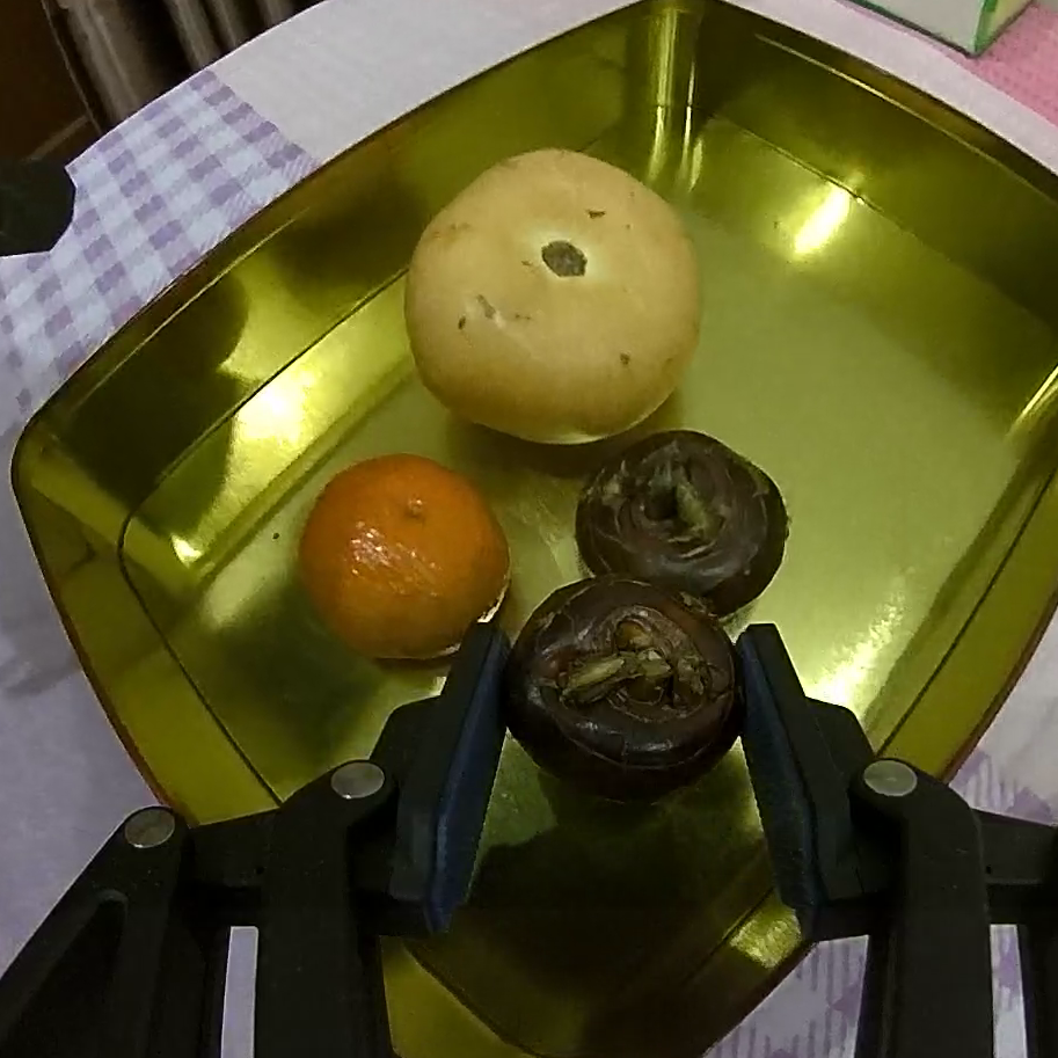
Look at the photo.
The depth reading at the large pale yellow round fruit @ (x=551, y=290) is 5 inches.
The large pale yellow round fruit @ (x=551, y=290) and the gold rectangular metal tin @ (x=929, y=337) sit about 4 inches from each other.
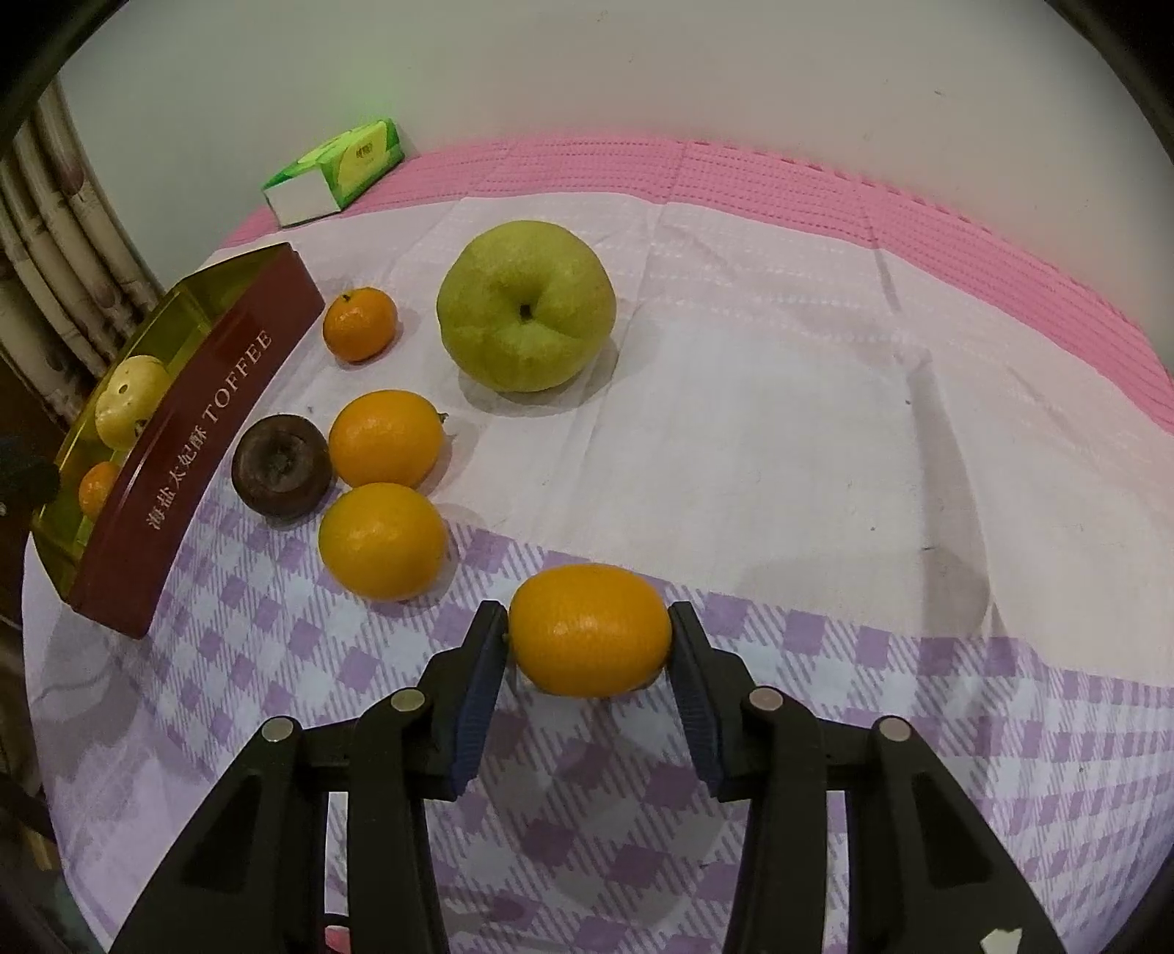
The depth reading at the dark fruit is 6 inches.
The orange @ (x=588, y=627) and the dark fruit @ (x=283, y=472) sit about 5 inches from each other.
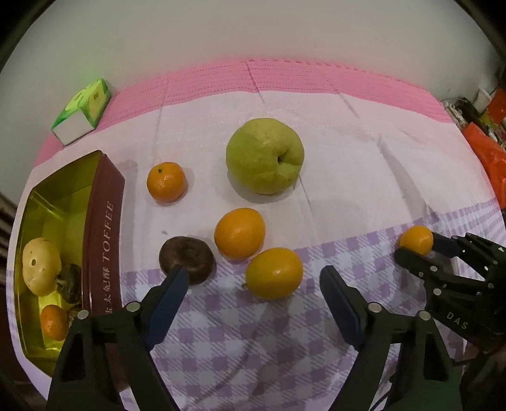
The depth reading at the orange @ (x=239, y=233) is 5 inches.
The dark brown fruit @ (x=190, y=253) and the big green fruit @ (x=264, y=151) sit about 4 inches from each other.
